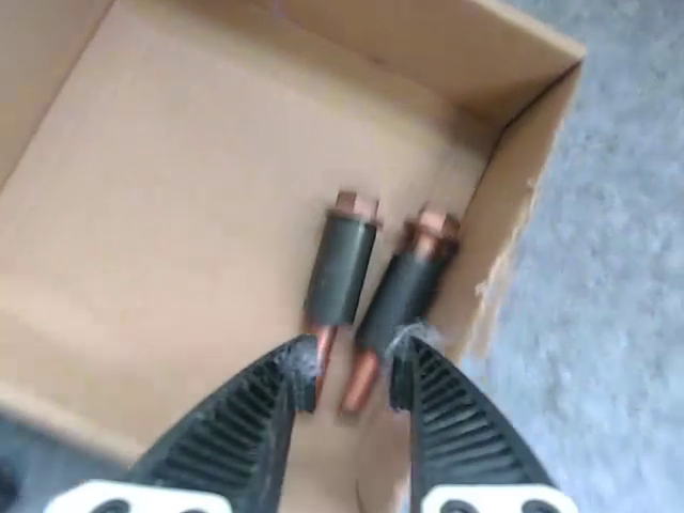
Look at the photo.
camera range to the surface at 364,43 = 0.17 metres.
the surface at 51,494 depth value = 0.16 metres.
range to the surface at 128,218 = 0.17 metres.
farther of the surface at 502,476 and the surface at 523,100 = The surface at 523,100.
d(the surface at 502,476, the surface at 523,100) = 0.13 metres.
